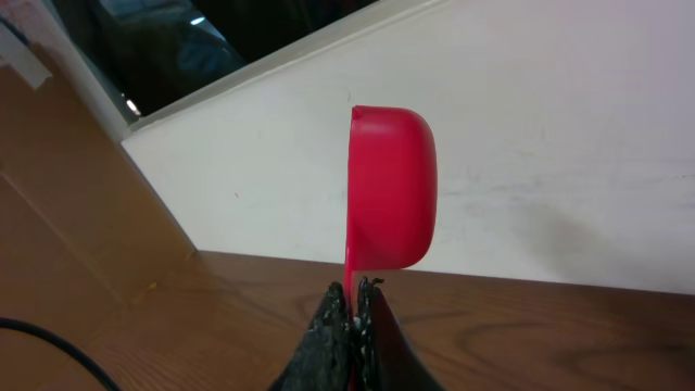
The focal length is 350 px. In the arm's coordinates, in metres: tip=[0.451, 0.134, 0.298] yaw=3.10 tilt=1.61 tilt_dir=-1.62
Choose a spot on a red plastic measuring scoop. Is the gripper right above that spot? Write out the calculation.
Red plastic measuring scoop: pixel (392, 161)
Where the gripper would land: below the image
Offset right in the image: about 0.027 m
Offset up in the image: about 0.016 m
Image right, in the arm's axes = (cos(yaw), sin(yaw)) = (cos(3.10), sin(3.10)) = (-0.999, 0.042)
Image up, in the arm's axes = (-sin(yaw), cos(yaw)) = (-0.042, -0.999)
Move = offset right * image right + offset up * image up = 0.027 * (-0.999, 0.042) + 0.016 * (-0.042, -0.999) = (-0.028, -0.015) m
New position = tip + move = (0.451, 0.134) + (-0.028, -0.015) = (0.423, 0.119) m
Distance to move = sqrt((-0.028)^2 + (-0.015)^2) = 0.032 m
Lined up (within 0.02 m)? 0.032 >= 0.02, so no
